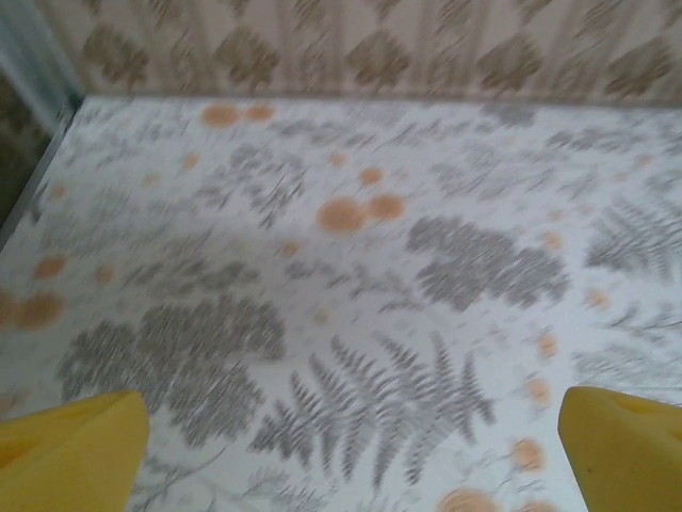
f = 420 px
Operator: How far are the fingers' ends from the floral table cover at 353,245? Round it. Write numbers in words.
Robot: Twenty-five centimetres
